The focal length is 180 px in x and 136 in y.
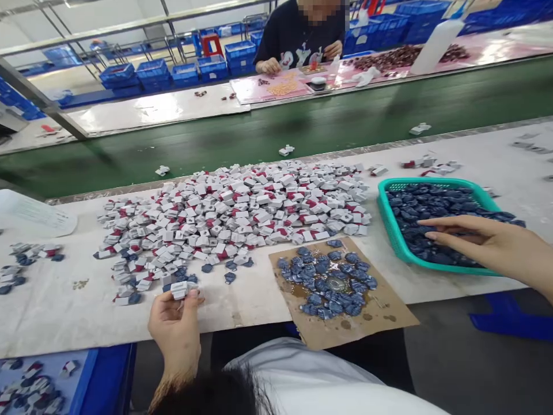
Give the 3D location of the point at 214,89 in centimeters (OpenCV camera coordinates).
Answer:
(-30.0, -75.0, 84.1)

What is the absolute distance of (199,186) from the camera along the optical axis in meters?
0.359

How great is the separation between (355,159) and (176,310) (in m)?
0.548

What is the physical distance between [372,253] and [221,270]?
27.1cm

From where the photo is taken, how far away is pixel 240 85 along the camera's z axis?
84.6 cm

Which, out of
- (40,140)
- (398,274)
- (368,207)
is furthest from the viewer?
(40,140)

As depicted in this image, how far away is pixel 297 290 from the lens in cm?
30.7

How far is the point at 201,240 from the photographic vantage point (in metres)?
0.302

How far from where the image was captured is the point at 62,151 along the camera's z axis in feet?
1.834

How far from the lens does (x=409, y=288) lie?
0.329 metres

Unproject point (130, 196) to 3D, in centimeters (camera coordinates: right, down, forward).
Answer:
(-37.0, -3.9, 39.8)

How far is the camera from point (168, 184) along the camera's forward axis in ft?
1.349

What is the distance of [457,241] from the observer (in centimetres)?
28.4

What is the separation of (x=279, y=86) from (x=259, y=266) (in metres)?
0.957

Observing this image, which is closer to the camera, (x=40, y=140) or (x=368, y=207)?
(x=368, y=207)

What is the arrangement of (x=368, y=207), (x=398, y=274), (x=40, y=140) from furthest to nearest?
1. (x=40, y=140)
2. (x=368, y=207)
3. (x=398, y=274)

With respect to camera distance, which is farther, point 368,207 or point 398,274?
point 368,207

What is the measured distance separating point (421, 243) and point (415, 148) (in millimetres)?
354

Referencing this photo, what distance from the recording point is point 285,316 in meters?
0.282

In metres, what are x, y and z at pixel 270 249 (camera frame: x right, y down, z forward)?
(-0.015, 0.106, 0.350)

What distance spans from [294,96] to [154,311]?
96.3cm

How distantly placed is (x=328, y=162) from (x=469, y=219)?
0.918 feet
